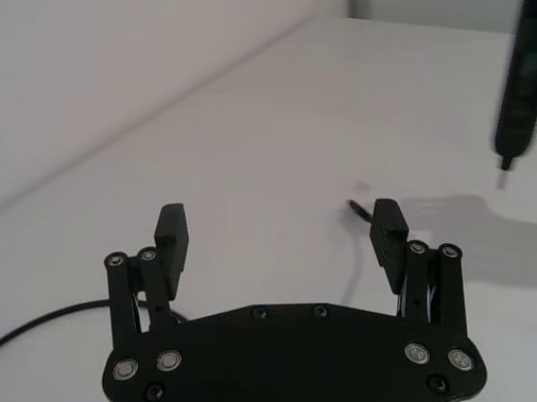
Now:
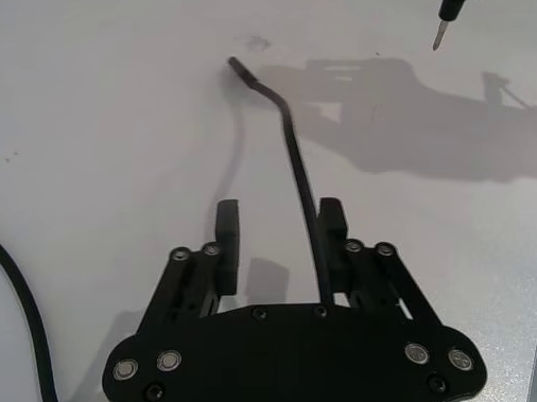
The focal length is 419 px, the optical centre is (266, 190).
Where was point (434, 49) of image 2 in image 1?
[501, 189]
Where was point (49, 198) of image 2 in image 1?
hidden
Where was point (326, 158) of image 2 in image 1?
hidden
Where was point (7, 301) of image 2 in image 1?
hidden
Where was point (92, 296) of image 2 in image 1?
hidden
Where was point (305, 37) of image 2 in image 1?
[397, 182]
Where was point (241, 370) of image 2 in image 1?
on the gripper
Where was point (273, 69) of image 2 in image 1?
hidden
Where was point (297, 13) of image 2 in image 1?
[390, 163]
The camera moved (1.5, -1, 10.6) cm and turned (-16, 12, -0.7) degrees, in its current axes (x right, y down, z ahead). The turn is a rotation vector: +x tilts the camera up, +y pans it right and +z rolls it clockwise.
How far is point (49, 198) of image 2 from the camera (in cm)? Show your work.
Match in image 1: hidden, so can't triangulate
Depth ~ 22.5 cm
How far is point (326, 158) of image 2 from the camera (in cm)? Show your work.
Match in image 1: hidden, so can't triangulate
Depth ~ 24.9 cm
